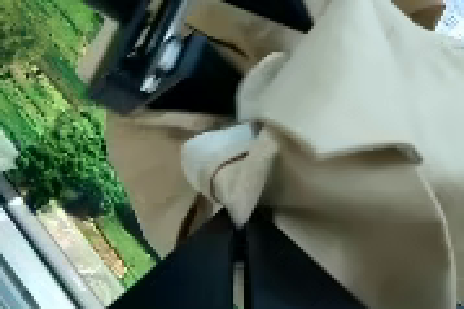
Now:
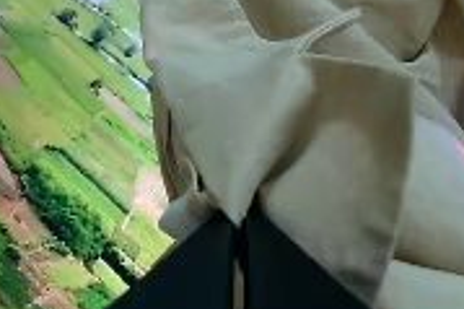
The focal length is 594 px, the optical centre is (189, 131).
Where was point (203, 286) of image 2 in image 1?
on the gripper
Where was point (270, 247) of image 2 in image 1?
on the gripper
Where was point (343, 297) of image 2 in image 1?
on the gripper
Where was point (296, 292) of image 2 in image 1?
on the gripper
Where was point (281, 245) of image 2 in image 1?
on the gripper
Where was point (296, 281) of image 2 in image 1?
on the gripper
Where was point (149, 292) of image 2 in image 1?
on the gripper
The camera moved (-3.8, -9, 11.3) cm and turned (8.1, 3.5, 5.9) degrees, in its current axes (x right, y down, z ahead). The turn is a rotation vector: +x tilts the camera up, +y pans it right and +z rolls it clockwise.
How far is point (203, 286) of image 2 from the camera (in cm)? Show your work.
Same point in image 1: it moves with the camera, so can't triangulate
Depth ≈ 11.4 cm
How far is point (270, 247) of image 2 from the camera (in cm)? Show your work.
Same point in image 1: it moves with the camera, so can't triangulate
Depth ≈ 13.3 cm
